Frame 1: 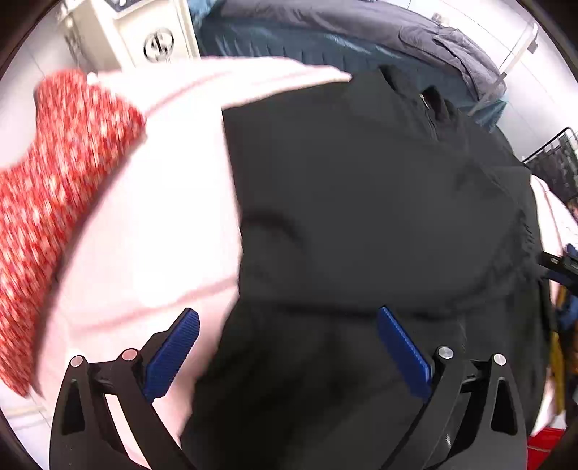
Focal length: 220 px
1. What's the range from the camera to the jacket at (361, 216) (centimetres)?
16.8 cm
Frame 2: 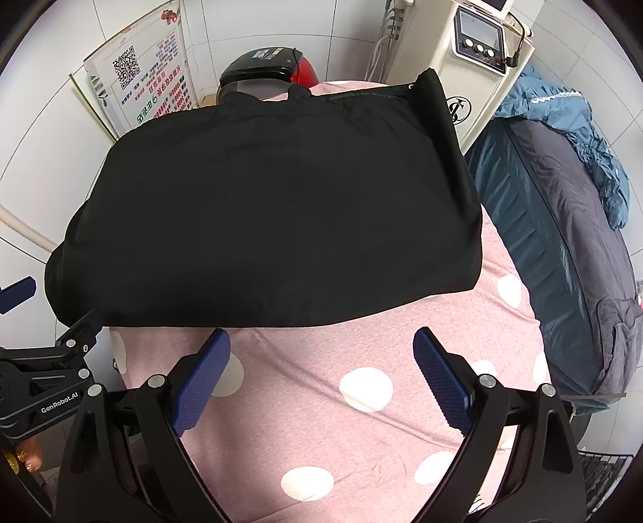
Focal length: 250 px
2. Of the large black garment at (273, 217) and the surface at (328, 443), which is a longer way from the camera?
the surface at (328, 443)
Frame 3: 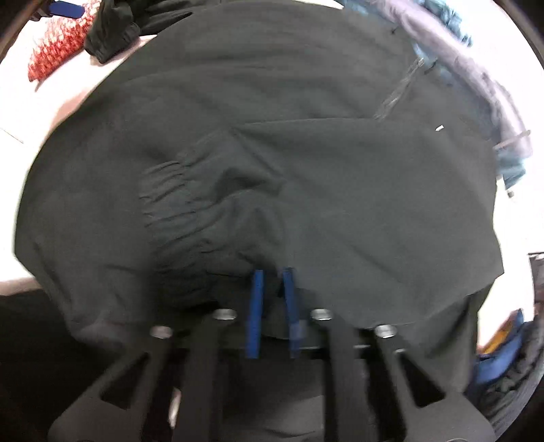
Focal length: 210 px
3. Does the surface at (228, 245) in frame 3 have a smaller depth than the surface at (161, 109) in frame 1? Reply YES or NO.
YES
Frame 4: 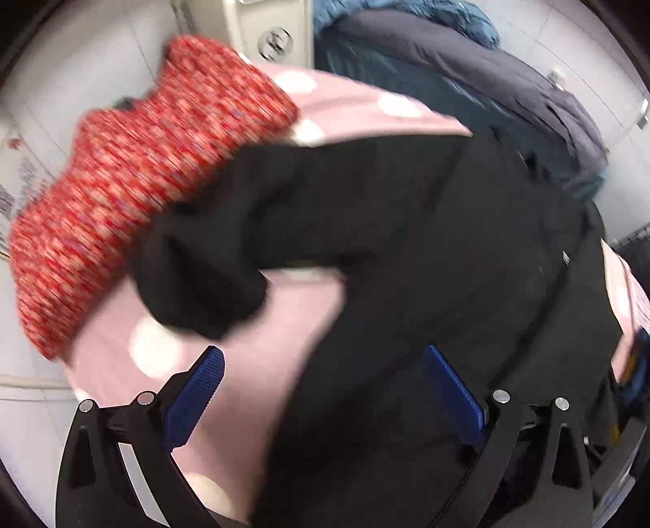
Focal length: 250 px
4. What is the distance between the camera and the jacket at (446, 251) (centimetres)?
23.1 cm
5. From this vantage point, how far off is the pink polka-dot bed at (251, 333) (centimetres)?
22.5 cm
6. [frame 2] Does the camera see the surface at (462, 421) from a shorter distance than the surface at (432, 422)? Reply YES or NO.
YES
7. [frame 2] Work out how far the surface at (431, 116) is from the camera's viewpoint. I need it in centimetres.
26.8 cm
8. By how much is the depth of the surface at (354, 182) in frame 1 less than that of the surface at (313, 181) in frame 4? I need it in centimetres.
9.4 cm
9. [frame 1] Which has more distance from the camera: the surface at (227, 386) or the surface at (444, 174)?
the surface at (444, 174)
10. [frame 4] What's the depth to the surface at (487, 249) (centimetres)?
24.2 cm
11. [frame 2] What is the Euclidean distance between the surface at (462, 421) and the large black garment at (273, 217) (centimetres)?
18.9 cm
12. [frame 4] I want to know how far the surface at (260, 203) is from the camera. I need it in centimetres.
23.7 cm
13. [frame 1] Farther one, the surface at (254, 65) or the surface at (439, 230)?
the surface at (254, 65)
